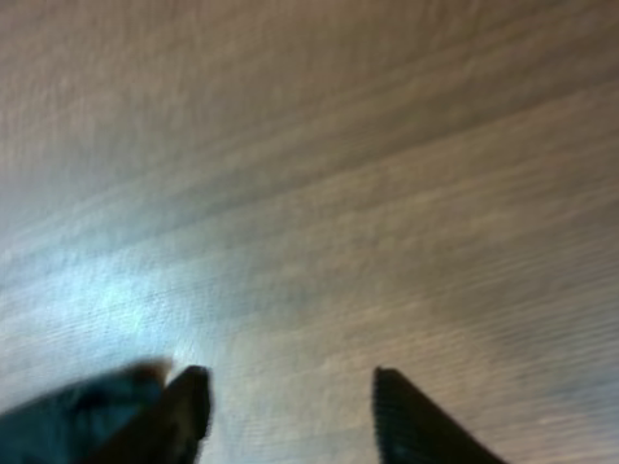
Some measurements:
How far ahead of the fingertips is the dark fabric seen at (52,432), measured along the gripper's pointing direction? 6.6 centimeters in the pointing direction.
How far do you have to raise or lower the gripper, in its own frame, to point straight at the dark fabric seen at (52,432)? Shift 9.5 centimeters down.
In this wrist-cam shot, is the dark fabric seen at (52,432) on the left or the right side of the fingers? The answer is left.
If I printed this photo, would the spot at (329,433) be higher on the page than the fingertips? No.
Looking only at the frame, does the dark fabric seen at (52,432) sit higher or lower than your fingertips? In the frame, the dark fabric seen at (52,432) appears lower than the fingertips.
